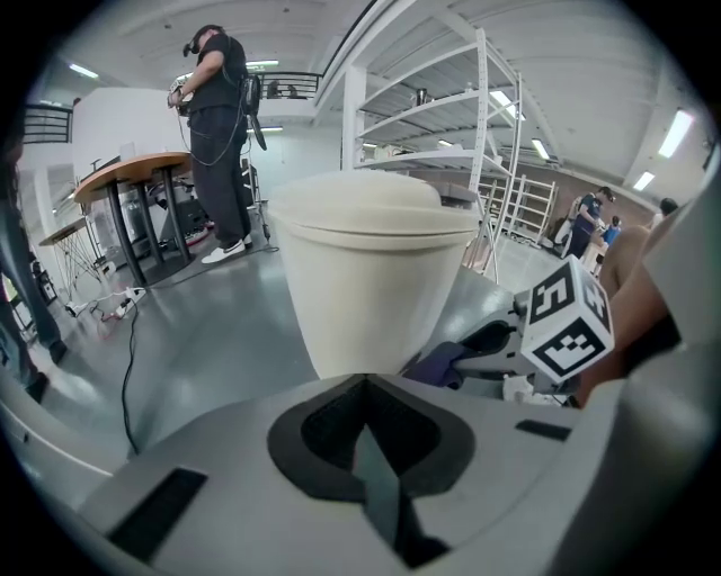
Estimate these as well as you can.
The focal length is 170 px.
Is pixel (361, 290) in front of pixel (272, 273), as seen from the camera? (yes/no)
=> yes
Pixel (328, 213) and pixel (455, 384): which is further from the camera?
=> I think pixel (455, 384).
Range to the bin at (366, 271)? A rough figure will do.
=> Somewhere near 12 cm.
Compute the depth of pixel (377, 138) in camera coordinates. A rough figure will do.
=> That's 192 cm.
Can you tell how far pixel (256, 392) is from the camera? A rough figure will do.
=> About 34 cm.
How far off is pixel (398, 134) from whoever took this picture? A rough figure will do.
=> 168 cm.
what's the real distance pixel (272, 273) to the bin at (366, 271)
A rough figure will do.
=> ~87 cm
